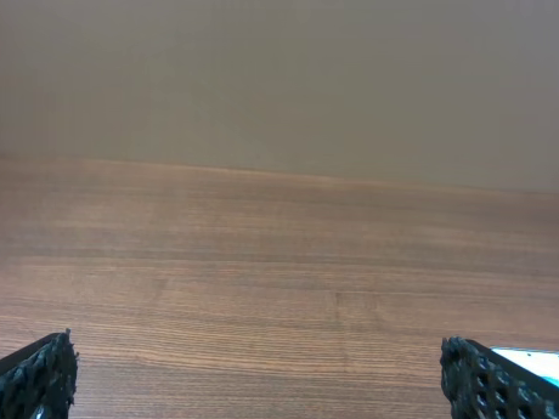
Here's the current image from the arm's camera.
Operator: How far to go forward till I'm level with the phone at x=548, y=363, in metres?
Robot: 0.163
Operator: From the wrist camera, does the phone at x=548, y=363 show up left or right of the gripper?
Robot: right
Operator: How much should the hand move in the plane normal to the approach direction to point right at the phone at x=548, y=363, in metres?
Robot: 0.230 right, then 0.175 down
